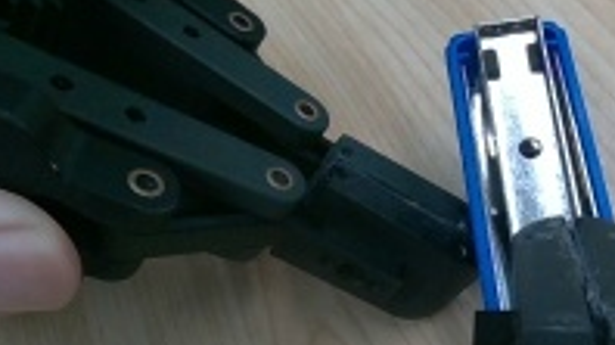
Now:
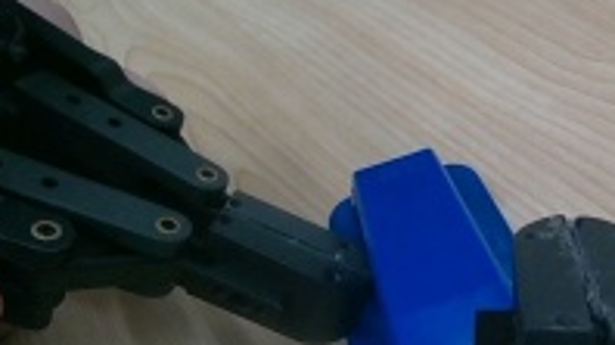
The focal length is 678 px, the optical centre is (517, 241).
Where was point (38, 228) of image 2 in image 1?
moved
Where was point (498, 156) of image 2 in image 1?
out of view
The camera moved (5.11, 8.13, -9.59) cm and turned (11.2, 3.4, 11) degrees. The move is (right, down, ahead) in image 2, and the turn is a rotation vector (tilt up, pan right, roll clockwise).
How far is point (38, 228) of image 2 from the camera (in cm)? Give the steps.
Match in image 1: it moved, so can't triangulate
Estimated depth ≈ 12.9 cm
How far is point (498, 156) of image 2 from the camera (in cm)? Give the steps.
Match in image 1: out of view, so can't triangulate
Estimated depth ≈ 23.0 cm
